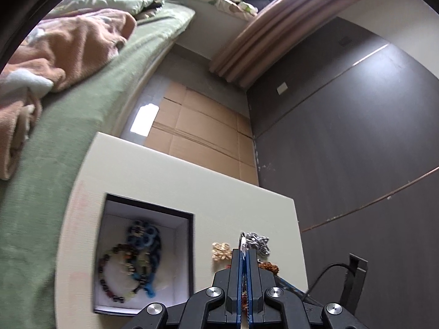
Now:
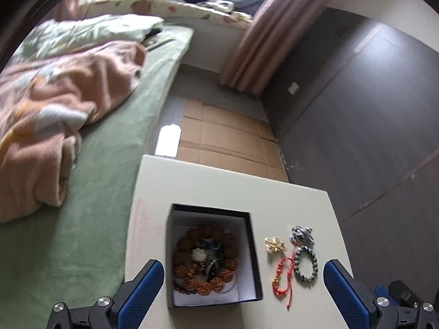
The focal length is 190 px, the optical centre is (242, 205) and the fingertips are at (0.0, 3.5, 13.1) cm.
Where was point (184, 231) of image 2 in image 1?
[123, 224]
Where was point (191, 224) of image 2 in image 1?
[129, 217]
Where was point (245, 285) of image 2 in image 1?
[180, 293]
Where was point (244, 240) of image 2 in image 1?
[184, 244]
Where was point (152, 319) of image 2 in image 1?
[80, 317]
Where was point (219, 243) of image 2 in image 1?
[155, 243]
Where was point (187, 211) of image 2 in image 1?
[122, 203]
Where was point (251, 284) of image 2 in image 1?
[185, 293]
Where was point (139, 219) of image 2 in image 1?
[77, 204]
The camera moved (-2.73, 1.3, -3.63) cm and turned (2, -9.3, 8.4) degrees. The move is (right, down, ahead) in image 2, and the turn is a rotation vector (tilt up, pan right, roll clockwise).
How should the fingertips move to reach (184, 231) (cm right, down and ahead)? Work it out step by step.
Same point in image 1: (123, 224)
Lens distortion: too large to triangulate
Estimated depth ≈ 23.7 cm
Right of the camera ≈ -7.5 cm
Down from the camera ≈ 3.4 cm
Offset = (right, down, depth) - fingertips = (-7.5, 3.4, 23.7) - (0.0, 3.5, 13.1) = (-7.5, -0.1, 10.6) cm
Between the fingers? no
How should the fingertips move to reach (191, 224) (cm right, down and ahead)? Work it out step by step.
Same point in image 1: (129, 217)
Lens distortion: too large to triangulate
Estimated depth ≈ 24.1 cm
Right of the camera ≈ -6.7 cm
Down from the camera ≈ 2.5 cm
Offset = (right, down, depth) - fingertips = (-6.7, 2.5, 24.1) - (0.0, 3.5, 13.1) = (-6.7, -1.0, 11.0) cm
Between the fingers? no
